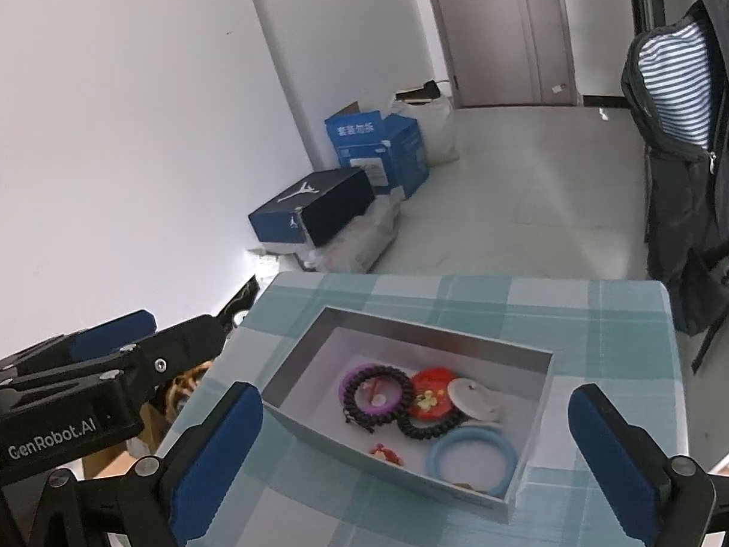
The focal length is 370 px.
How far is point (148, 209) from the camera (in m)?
0.800
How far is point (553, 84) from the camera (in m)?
2.015
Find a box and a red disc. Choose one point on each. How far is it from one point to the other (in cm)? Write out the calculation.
Box: at (385, 148), depth ≈ 131.5 cm
Red disc: at (432, 402), depth ≈ 25.2 cm
Gap in the image plane ≈ 58.7 cm
Depth gap = 131.5 - 25.2 = 106.3 cm
Total distance = √(gap in the image plane² + depth gap²) = √(58.7² + 106.3²) = 121.4 cm
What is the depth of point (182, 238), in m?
0.906
